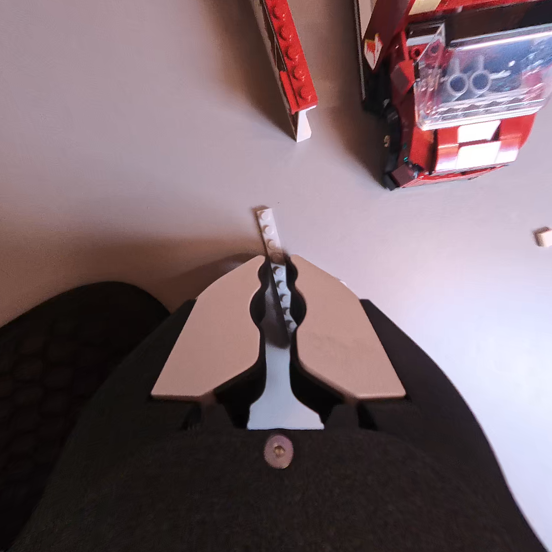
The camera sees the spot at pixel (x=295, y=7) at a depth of 0.132m.
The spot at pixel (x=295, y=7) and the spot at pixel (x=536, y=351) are 0.235m apart.
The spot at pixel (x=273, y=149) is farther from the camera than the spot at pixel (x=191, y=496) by 0.097m.
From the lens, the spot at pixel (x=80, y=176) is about 0.148m away.
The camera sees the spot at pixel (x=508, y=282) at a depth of 0.142m.
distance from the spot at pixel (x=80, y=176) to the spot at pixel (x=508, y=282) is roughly 0.254m
